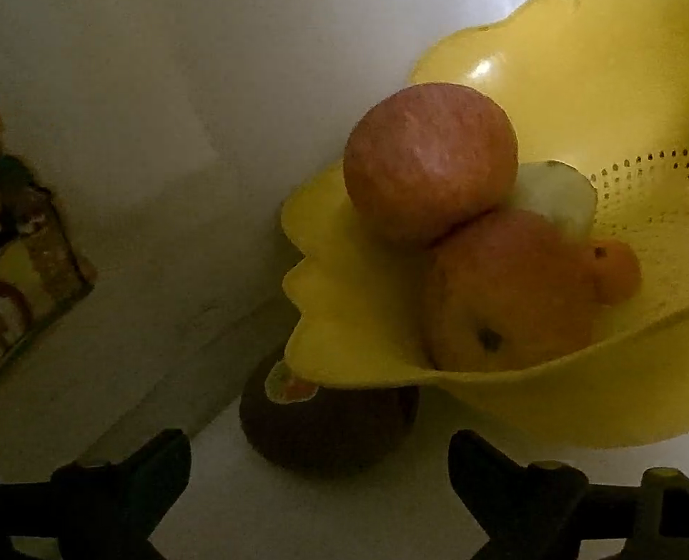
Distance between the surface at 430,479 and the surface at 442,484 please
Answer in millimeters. 5 mm
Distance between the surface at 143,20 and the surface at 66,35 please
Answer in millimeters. 27 mm
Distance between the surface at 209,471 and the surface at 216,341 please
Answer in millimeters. 55 mm
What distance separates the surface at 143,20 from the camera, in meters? 0.151 m
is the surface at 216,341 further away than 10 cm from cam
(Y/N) Y
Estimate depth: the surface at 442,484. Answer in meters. 0.182 m
